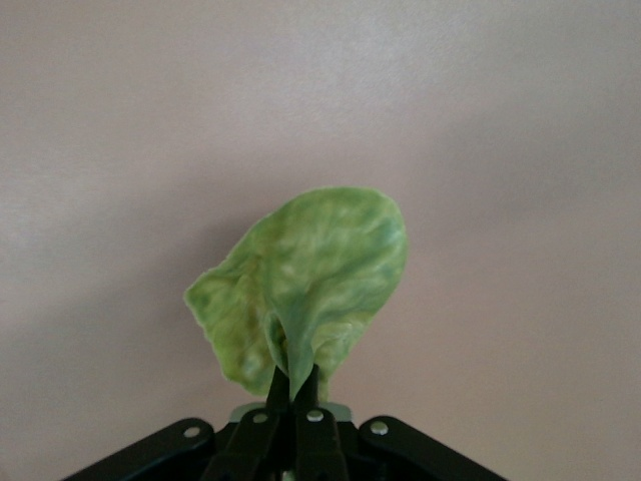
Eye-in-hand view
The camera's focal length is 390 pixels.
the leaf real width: 2.4 inches
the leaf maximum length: 3.5 inches
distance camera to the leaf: 5.9 inches
